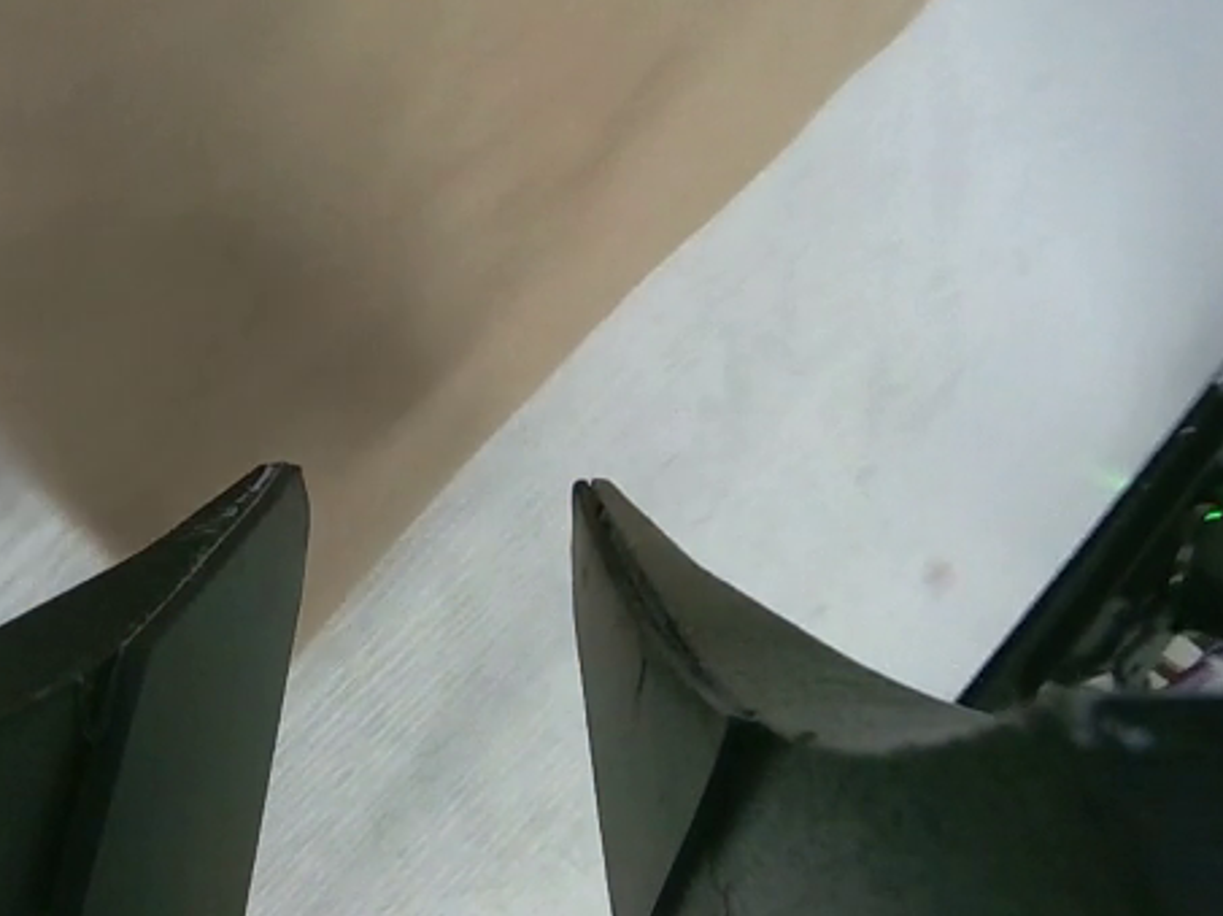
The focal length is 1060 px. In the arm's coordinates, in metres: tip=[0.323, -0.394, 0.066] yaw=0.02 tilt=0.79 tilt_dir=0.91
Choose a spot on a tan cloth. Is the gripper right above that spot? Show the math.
Tan cloth: at (249, 79)
Going straight down, the gripper lands at: (296, 401)
Gap right in the image ~ -0.006 m
Gap up in the image ~ 0.055 m
Image right, in the arm's axes = (cos(yaw), sin(yaw)) = (cos(0.02), sin(0.02)) = (1.000, 0.020)
Image up, in the arm's axes = (-sin(yaw), cos(yaw)) = (-0.020, 1.000)
Move = gap right * image right + gap up * image up = -0.006 * (1.000, 0.020) + 0.055 * (-0.020, 1.000) = (-0.007, 0.055) m
New position = tip + move = (0.323, -0.394) + (-0.007, 0.055) = (0.316, -0.339) m
Distance to move = sqrt((-0.007)**2 + 0.055**2) = 0.055 m
Lined up (within 0.02 m)? 0.055 >= 0.02, so no
